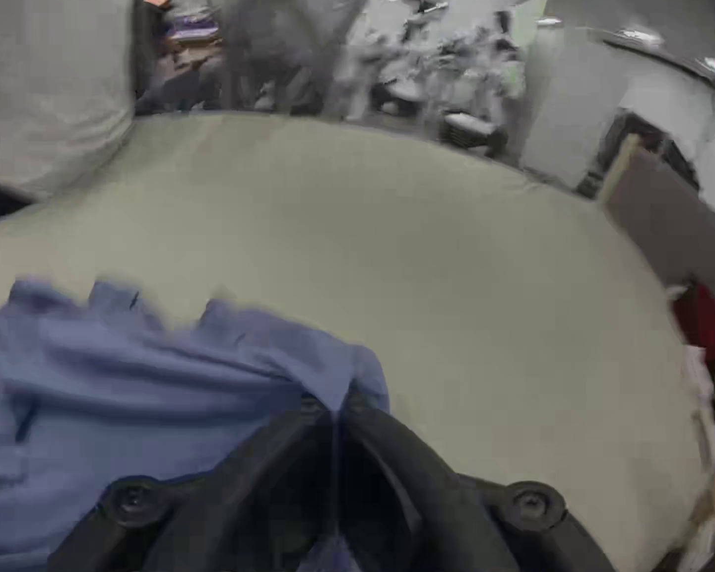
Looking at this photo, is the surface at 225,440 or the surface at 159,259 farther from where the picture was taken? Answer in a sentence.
The surface at 159,259 is the farther one.
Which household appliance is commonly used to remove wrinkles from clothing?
An iron
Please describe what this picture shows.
A black gripper holds a piece of blue fabric above a pale, rounded surface, with a blurred, cluttered room in the background.
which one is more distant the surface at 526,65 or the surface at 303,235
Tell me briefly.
The surface at 526,65, I'd say.
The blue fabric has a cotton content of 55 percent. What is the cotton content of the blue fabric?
55 percent
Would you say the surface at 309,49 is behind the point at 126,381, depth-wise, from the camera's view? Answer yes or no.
yes
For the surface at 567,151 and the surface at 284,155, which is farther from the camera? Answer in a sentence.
It would be the surface at 567,151.
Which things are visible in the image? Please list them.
Blue fabric, black gripper, pale rounded surface, background clutter
